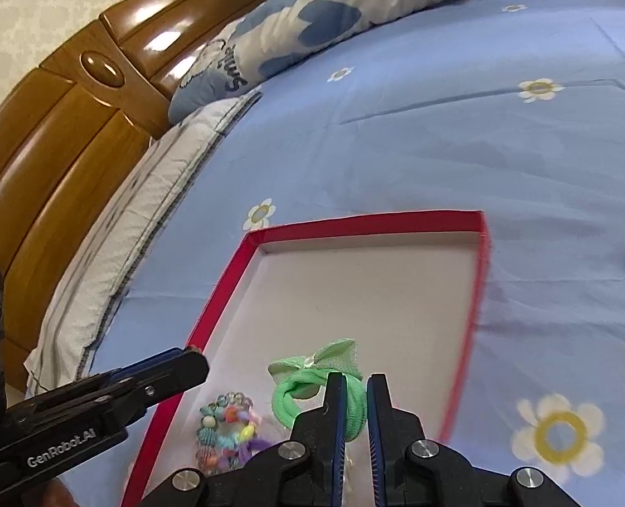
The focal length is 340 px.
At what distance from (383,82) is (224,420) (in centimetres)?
43.4

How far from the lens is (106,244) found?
538 mm

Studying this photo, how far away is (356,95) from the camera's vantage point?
1.434 feet

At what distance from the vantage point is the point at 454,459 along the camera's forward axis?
0.061 m

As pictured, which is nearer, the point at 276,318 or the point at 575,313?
the point at 575,313

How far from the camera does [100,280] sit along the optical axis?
505 mm

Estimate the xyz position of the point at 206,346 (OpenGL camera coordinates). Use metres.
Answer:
(-0.092, -0.077, -0.277)

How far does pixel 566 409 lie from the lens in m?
0.114

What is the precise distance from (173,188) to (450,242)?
0.540m

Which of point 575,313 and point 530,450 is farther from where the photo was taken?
point 575,313

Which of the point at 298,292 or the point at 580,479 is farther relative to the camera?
the point at 298,292

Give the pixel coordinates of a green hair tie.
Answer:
(314, 403)

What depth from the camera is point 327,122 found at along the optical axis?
0.429 meters

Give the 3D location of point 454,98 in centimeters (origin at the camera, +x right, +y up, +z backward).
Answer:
(14.1, 16.6, -31.2)

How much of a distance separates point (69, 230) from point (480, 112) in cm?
95.8

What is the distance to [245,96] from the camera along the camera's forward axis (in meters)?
0.711

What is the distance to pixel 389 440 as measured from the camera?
0.240ft

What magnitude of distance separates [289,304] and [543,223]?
193mm
